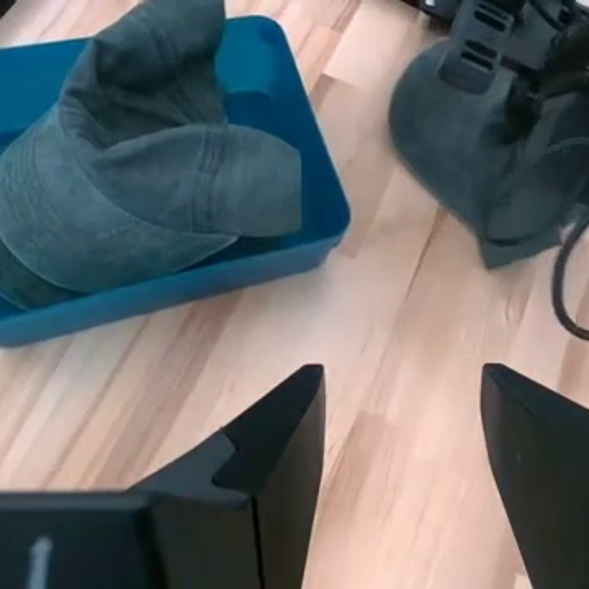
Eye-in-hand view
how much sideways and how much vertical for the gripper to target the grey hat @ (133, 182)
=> Left: 139 mm, then up: 16 mm
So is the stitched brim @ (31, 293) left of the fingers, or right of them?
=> Left
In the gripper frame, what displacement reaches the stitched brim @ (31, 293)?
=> Left: 221 mm, then down: 56 mm, then forward: 223 mm
